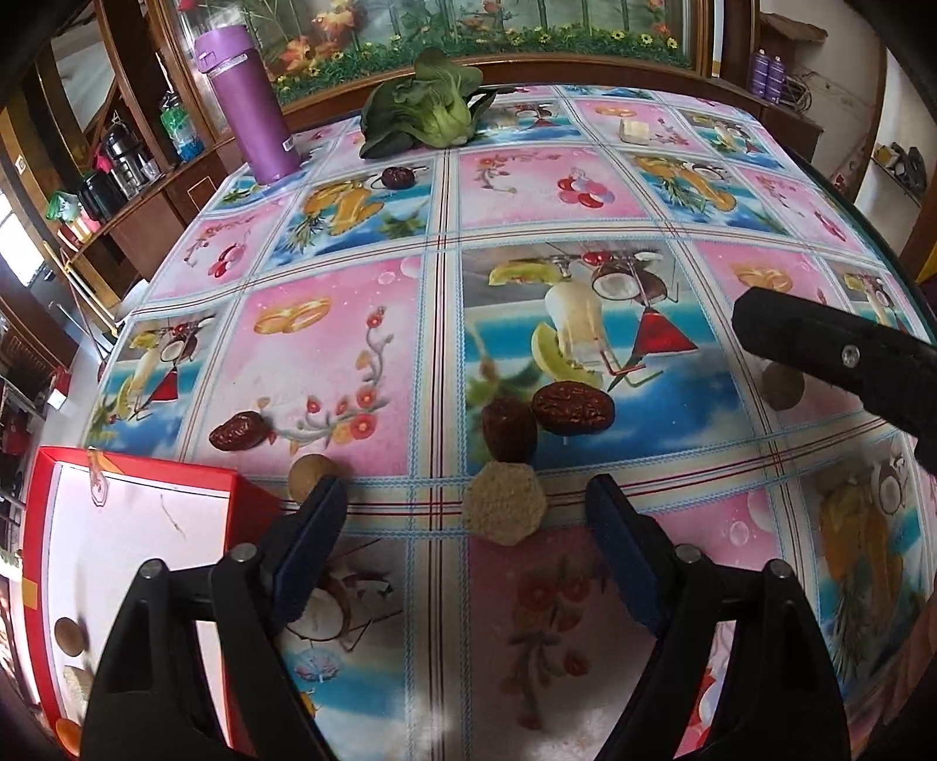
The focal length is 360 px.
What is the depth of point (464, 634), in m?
0.098
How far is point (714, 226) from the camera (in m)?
0.186
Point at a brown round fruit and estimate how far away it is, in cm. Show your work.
Position in the image: (567, 408)
Endpoints: (573, 381), (573, 435)
Apparent size = 435 - 381 = 54 px
Real size ≈ 1.9 cm
Distance = focal length × real size / apparent size = 360 × 1.9 / 54 = 12.7 cm
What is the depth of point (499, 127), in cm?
30.7
